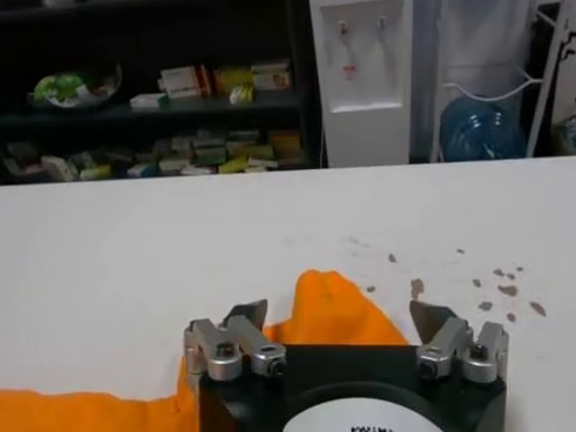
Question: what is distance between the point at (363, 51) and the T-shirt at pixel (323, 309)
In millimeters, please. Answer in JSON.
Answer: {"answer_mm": 1132}

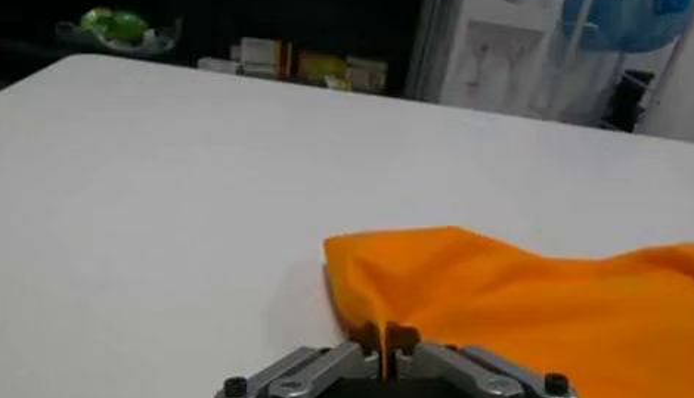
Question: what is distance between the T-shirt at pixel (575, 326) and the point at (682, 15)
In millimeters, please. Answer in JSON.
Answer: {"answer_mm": 1466}

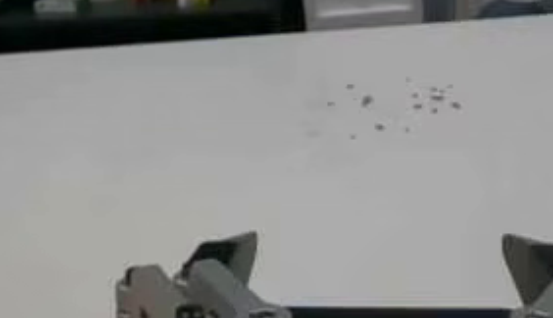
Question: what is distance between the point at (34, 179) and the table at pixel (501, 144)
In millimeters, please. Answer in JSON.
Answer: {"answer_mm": 326}

